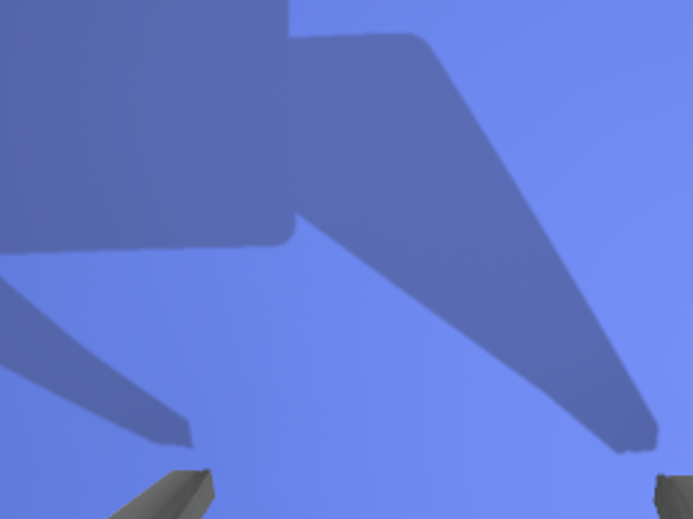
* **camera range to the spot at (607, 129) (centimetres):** 11.5
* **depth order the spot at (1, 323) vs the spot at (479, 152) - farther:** spot at (1, 323)
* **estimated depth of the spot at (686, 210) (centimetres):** 11.5
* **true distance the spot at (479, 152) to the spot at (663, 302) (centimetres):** 4.0
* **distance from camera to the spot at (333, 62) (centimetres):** 12.0
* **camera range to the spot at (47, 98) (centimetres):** 13.1
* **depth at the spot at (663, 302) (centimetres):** 11.9
